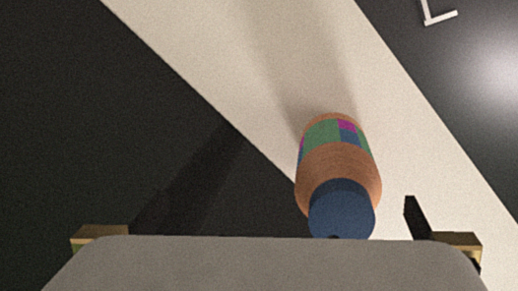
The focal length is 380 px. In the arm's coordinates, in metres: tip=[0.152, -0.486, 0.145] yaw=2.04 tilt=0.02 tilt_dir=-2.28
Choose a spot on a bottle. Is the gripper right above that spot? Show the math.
Bottle: at (337, 178)
Spot straight below the gripper: (298, 127)
Offset right in the picture ≈ 0.022 m
Offset up in the picture ≈ 0.004 m
Picture right, in the arm's axes = (cos(yaw), sin(yaw)) = (cos(2.04), sin(2.04)) = (-0.452, 0.892)
Picture up, in the arm's axes = (-sin(yaw), cos(yaw)) = (-0.892, -0.452)
Move = offset right × picture right + offset up × picture up = 0.022 × (-0.452, 0.892) + 0.004 × (-0.892, -0.452) = (-0.014, 0.018) m
New position = tip + move = (0.152, -0.486) + (-0.014, 0.018) = (0.138, -0.468) m
Distance to move = √((-0.014)² + 0.018²) = 0.023 m
Lined up (within 0.02 m)? 0.023 ≥ 0.02, so no
